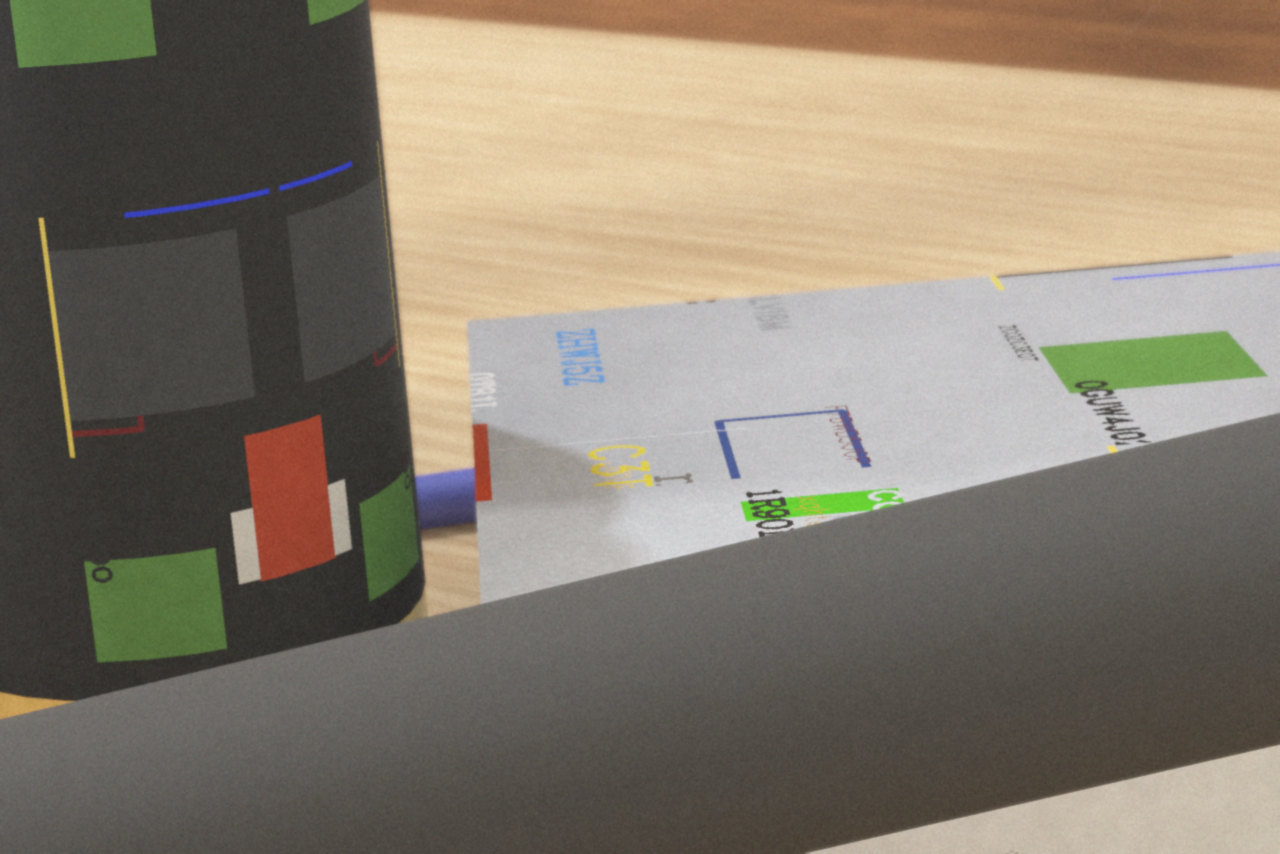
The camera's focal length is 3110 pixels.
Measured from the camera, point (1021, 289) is 38.0 centimetres away.
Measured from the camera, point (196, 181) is 30.7 centimetres away.
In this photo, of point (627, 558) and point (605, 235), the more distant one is point (605, 235).
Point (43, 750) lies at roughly 21.1 centimetres from the camera.
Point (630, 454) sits 32.9 centimetres from the camera.
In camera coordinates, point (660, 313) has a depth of 38.1 centimetres.
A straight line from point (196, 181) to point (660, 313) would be 8.8 centimetres long.
